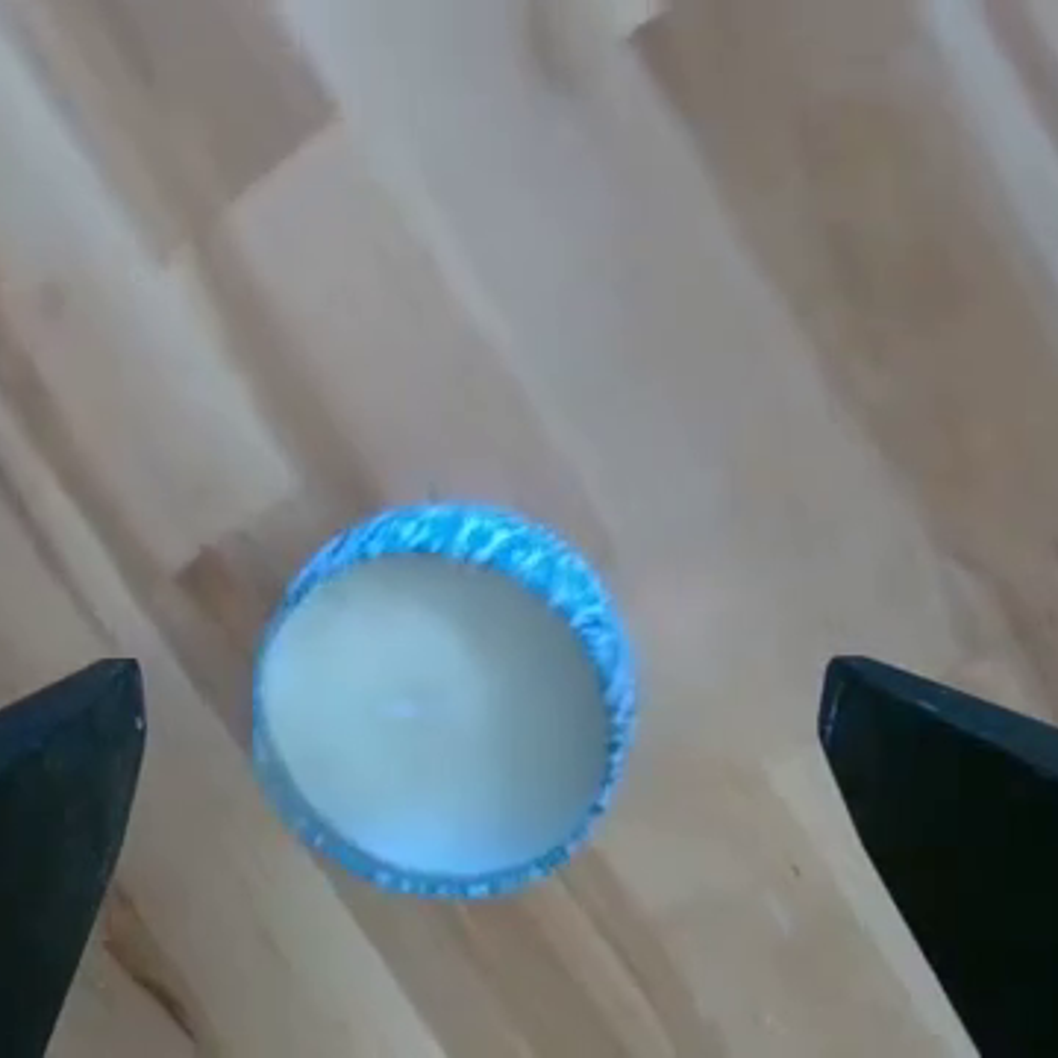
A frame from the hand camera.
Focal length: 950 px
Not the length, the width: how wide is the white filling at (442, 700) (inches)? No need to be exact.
about 2 inches
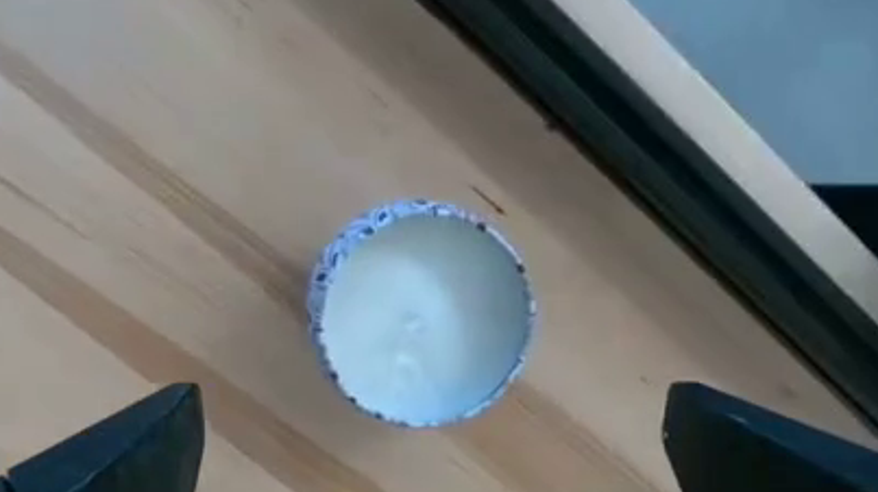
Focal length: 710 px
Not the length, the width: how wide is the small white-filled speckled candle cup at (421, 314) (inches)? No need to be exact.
about 2 inches
